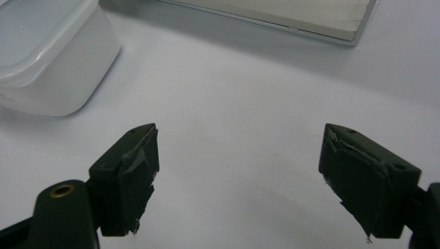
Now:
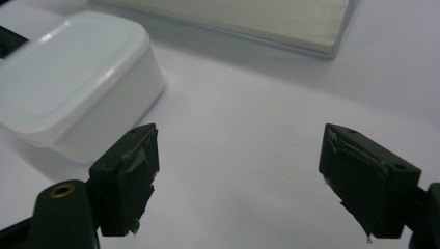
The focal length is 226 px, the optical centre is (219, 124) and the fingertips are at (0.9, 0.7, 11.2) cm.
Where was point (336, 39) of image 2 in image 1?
[359, 25]
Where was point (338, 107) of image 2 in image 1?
[357, 98]
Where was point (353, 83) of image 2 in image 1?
[375, 73]
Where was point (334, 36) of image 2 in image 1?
[357, 22]
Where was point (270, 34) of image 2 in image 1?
[286, 20]
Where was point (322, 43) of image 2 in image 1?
[343, 29]
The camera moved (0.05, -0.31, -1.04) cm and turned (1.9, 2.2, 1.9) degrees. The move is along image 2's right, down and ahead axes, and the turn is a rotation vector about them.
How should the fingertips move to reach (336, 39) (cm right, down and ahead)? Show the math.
Same point in image 1: (359, 25)
Lens distortion: small
Corrected for the turn = (359, 25) rotated by (-1.9, -2.2, -1.9) degrees = (342, 32)
Shift in y = 32 - 39 = -7 px, too small to triangulate
Estimated depth ≈ 21.4 cm
Right of the camera = (x - centre x) × depth / focal length = (336 - 219) × 21.4 / 226 = 11.1 cm
Down from the camera = (y - centre y) × depth / focal length = (39 - 124) × 21.4 / 226 = -8.0 cm
Offset = (right, down, depth) - fingertips = (11.1, -8.0, 21.4) - (0.9, 0.7, 11.2) = (10.2, -8.7, 10.2) cm
Would closing now pinch that exact spot? no
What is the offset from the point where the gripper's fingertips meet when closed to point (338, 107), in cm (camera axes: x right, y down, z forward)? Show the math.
Same point in image 1: (357, 98)
Lens distortion: small
Corrected for the turn = (357, 98) rotated by (-1.9, -2.2, -1.9) degrees = (344, 102)
Shift in x = 344 - 338 = 6 px, too small to triangulate
Estimated depth ≈ 19.4 cm
Right of the camera = (x - centre x) × depth / focal length = (338 - 219) × 19.4 / 226 = 10.2 cm
Down from the camera = (y - centre y) × depth / focal length = (107 - 124) × 19.4 / 226 = -1.5 cm
Offset = (right, down, depth) - fingertips = (10.2, -1.5, 19.4) - (0.9, 0.7, 11.2) = (9.3, -2.2, 8.2) cm
Would closing now pinch that exact spot? no
